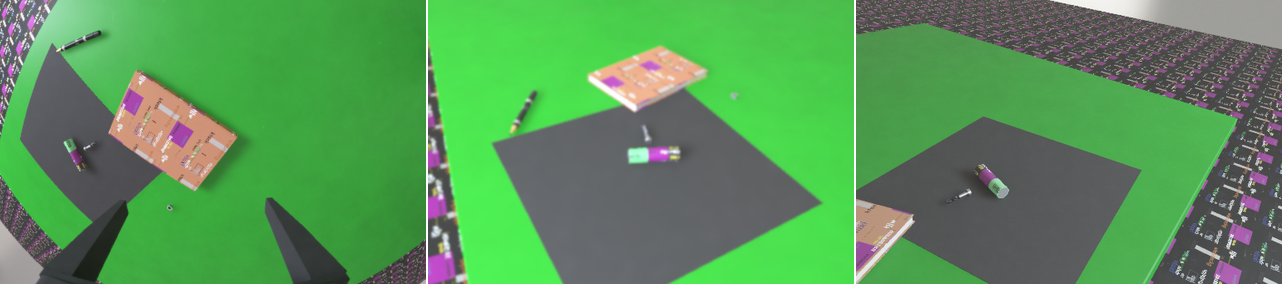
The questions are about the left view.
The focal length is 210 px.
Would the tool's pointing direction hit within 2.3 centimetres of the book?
no

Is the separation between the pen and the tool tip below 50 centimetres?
yes

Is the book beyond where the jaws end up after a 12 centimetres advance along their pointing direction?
yes

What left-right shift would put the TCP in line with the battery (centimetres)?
left: 24.6

